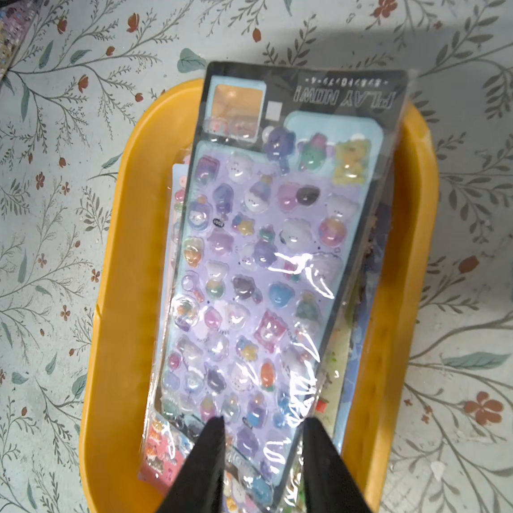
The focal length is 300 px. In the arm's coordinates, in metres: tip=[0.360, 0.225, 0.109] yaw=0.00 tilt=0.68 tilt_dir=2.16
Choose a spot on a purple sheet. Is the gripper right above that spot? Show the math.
Purple sheet: at (258, 260)
Where the gripper would land: (306, 394)
Offset right in the image ~ -0.022 m
Offset up in the image ~ 0.055 m
Image right, in the arm's axes = (cos(yaw), sin(yaw)) = (cos(0.00), sin(0.00)) = (1.000, 0.000)
Image up, in the arm's axes = (-sin(yaw), cos(yaw)) = (0.000, 1.000)
Move = offset right * image right + offset up * image up = -0.022 * (1.000, 0.000) + 0.055 * (0.000, 1.000) = (-0.022, 0.055) m
Goal = tip + move = (0.360, 0.225) + (-0.022, 0.055) = (0.338, 0.280) m
Distance to move = sqrt((-0.022)**2 + 0.055**2) = 0.059 m
Lined up (within 0.02 m)? 0.059 >= 0.02, so no
